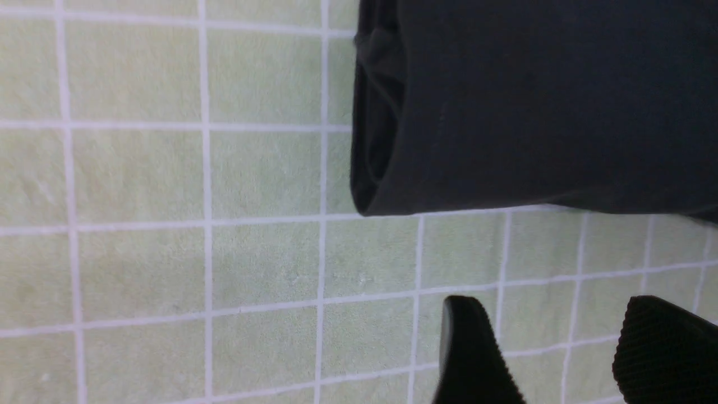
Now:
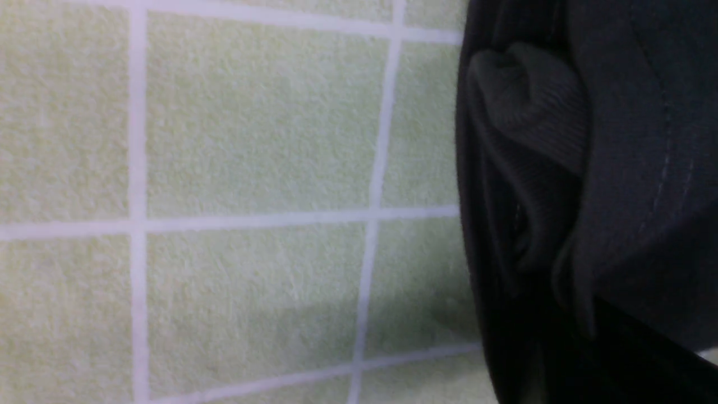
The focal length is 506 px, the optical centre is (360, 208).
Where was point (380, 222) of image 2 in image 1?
[330, 131]
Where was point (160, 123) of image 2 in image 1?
[215, 73]
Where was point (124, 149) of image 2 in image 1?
[199, 85]
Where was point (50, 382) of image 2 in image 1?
[164, 200]
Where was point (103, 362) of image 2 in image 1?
[188, 193]
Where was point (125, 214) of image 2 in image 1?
[199, 117]
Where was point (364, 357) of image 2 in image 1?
[326, 210]
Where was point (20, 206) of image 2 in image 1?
[154, 110]
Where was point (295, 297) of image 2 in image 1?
[284, 170]
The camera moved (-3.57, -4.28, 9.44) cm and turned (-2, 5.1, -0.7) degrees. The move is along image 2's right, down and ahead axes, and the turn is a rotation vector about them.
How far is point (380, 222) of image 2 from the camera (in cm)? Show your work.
Same point in image 1: (330, 131)
Lens distortion: small
Corrected for the turn = (330, 131) rotated by (2, -5.1, 0.7) degrees = (285, 111)
Disparity in y = 111 - 222 = -111 px
Pixels from centre = 111 - 208 = -97 px
Depth = (focal length * move down - pixels from centre * move ahead) / disparity = (506 * (-4.28) - (-97) * 9.44) / (-111) = (-2165.68 - (-915.68)) / (-111) = -1250 / (-111) = 11.3 cm
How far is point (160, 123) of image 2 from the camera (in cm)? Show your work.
Same point in image 1: (215, 73)
Lens distortion: small
Corrected for the turn = (215, 73) rotated by (2, -5.1, 0.7) degrees = (165, 47)
Disparity in y = 47 - 123 = -76 px
Pixels from centre = 47 - 208 = -161 px
Depth = (focal length * move down - pixels from centre * move ahead) / disparity = (506 * (-4.28) - (-161) * 9.44) / (-76) = (-2165.68 - (-1519.84)) / (-76) = -645.84 / (-76) = 8.5 cm
